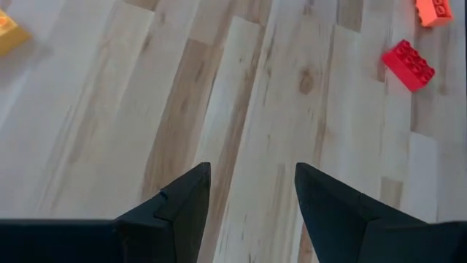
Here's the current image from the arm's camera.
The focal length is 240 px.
Operator: From the camera's viewpoint, should the yellow-orange block located at (13, 35) be moved right or left to close the sideways gap to the orange-red block located at (435, 13)?
Robot: right
Operator: Name the side of the red block located at (406, 63) where the yellow-orange block located at (13, 35) is, right or left.
Robot: left
Operator: For the orange-red block located at (435, 13) to come early in a sideways sweep across the picture, which side should the sweep start on, right or left?
Robot: right
Operator: Suppose a depth sensor read the yellow-orange block located at (13, 35) as exactly as far away as the orange-red block located at (435, 13), and the reading for the orange-red block located at (435, 13) was accurate. Was the reading for the yellow-orange block located at (13, 35) too high or too low?
Robot: too high
Operator: If I poke the red block located at (406, 63) on its right side, will it slide toward the centre of the photo?
Robot: yes
Operator: If a background remover erased everything farther away than the nearer of the yellow-orange block located at (13, 35) and the orange-red block located at (435, 13), would the yellow-orange block located at (13, 35) be erased?
Robot: no
